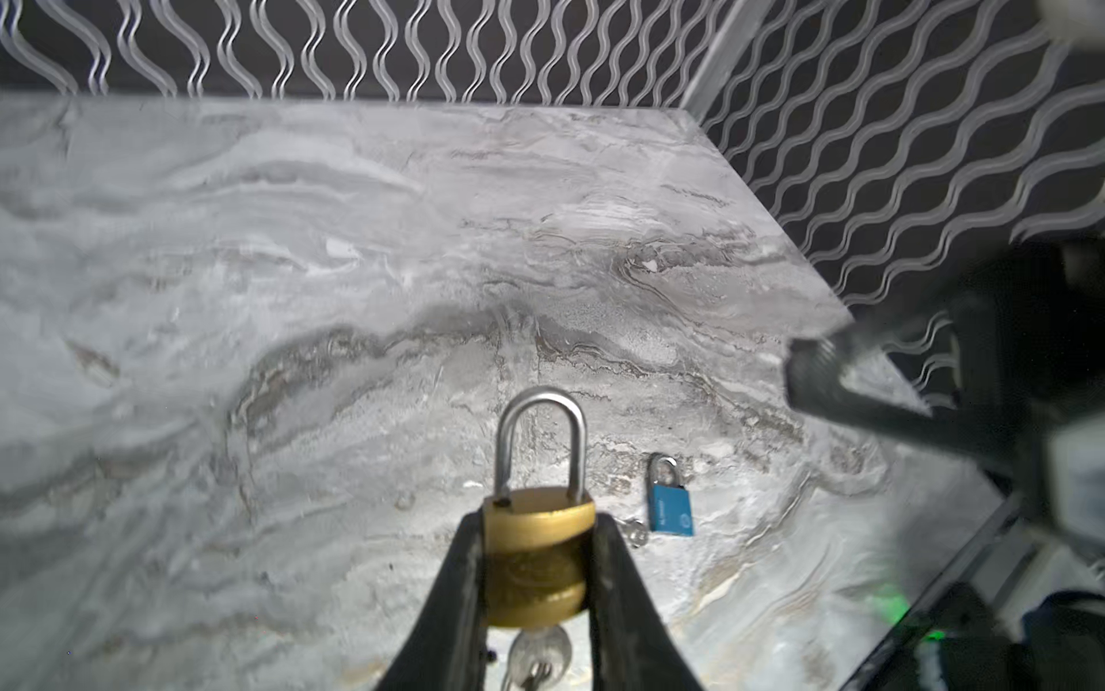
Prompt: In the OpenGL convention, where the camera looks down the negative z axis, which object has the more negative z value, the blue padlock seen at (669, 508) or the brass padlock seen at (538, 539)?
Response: The blue padlock.

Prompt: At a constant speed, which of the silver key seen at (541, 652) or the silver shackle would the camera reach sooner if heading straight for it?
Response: The silver key.

